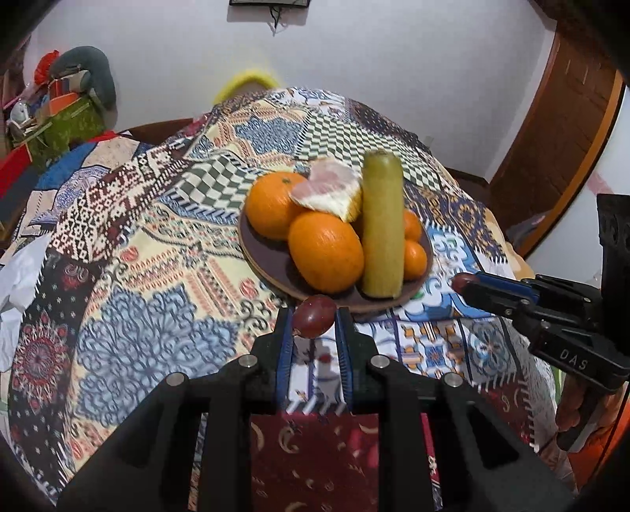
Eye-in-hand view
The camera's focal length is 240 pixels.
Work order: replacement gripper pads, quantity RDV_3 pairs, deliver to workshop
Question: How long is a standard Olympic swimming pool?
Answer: A standard Olympic swimming pool is 50 meters long.

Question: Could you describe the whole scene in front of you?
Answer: My gripper is holding a dark red grape over a surface covered with a colorful patchwork-patterned cloth. Beyond it is a dark plate with oranges and a tall yellowish-green cylinder-shaped item, and a second black gripper reaches in from the right. A pale wall, a brown door and a pile of colorful things are in the background.

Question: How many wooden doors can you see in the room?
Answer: Just one.

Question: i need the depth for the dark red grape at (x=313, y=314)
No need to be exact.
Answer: 5 inches.

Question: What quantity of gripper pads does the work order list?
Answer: The work order lists RDV_3 pairs of gripper pads.

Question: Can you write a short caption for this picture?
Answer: Two robot grippers handle grapes beside a plate of fruit on a patterned cloth.

